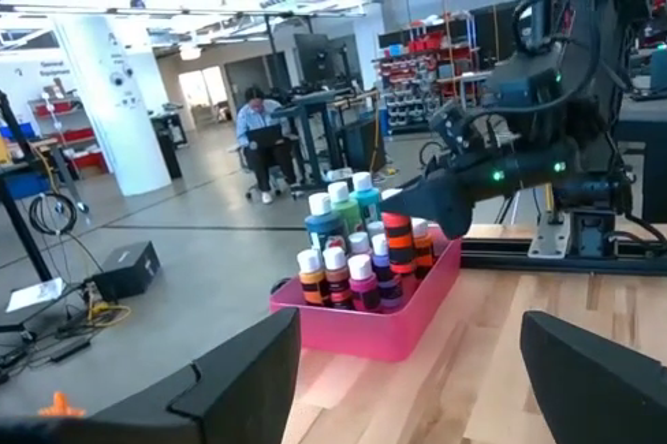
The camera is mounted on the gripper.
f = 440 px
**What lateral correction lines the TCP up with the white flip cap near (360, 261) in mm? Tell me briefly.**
Should be 26 millimetres to the left.

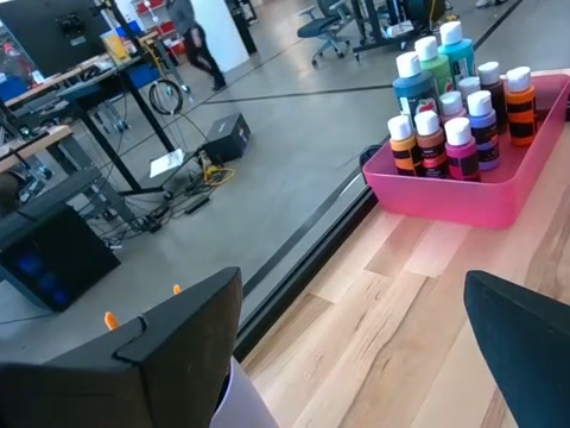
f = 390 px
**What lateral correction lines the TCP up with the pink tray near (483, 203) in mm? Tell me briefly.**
Should be 161 millimetres to the right.

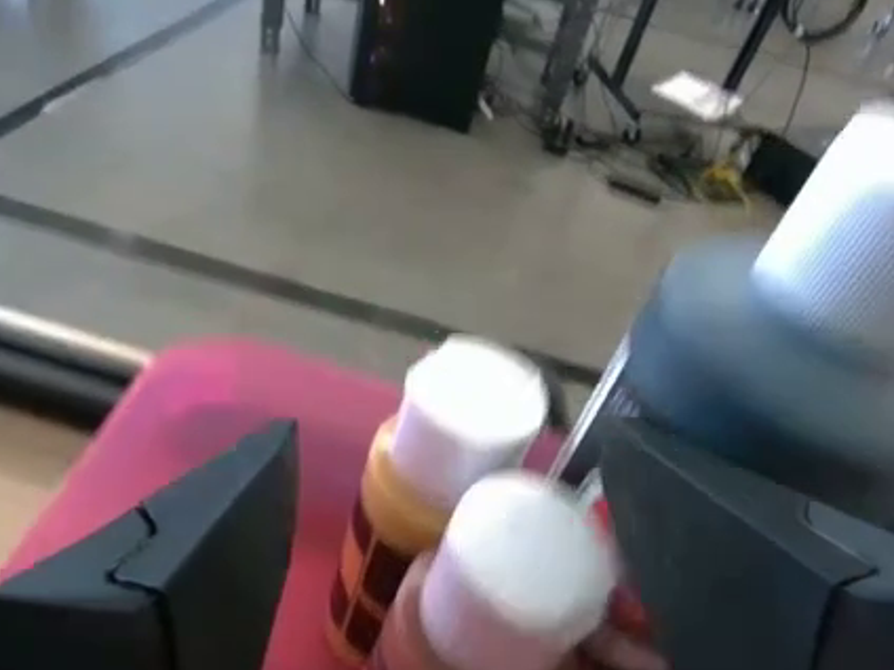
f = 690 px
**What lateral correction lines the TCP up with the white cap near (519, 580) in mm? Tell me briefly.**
Should be 7 millimetres to the right.

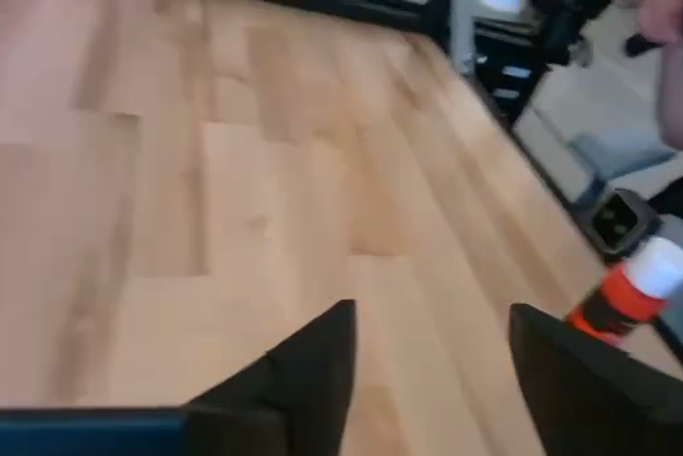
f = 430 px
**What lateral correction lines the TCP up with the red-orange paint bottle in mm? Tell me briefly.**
Should be 117 millimetres to the right.

